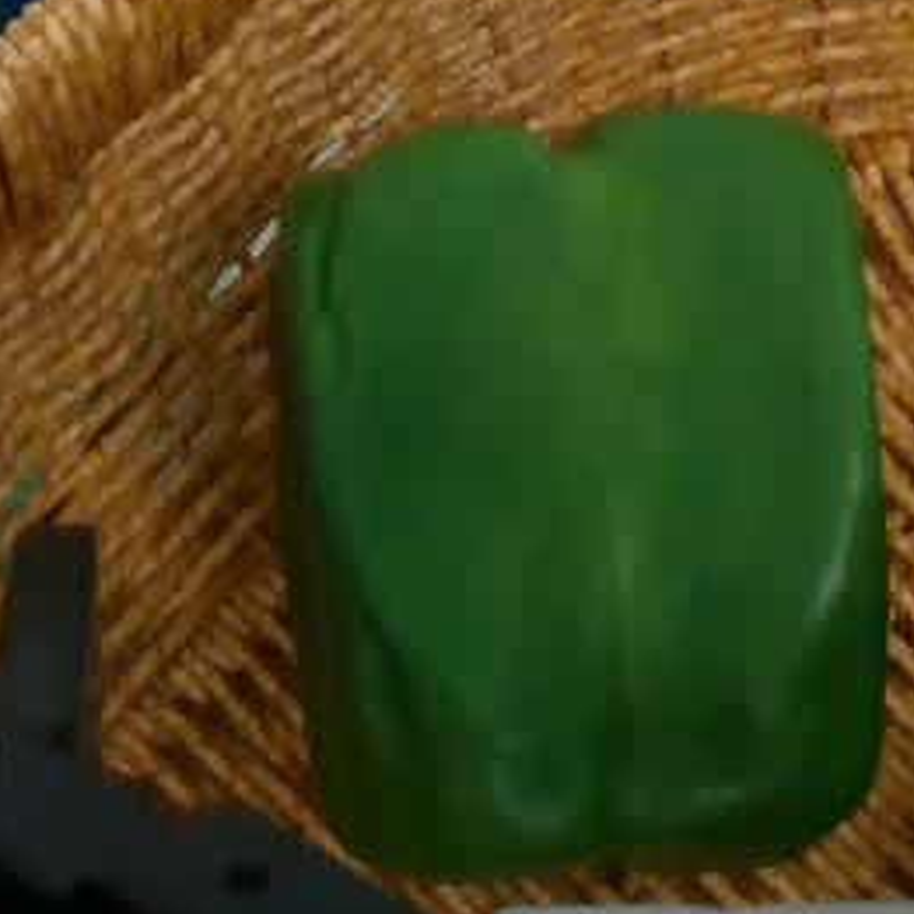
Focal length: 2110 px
The green bell pepper is roughly 6.1 centimetres across.
The green bell pepper has a depth from the camera of 20.7 centimetres.
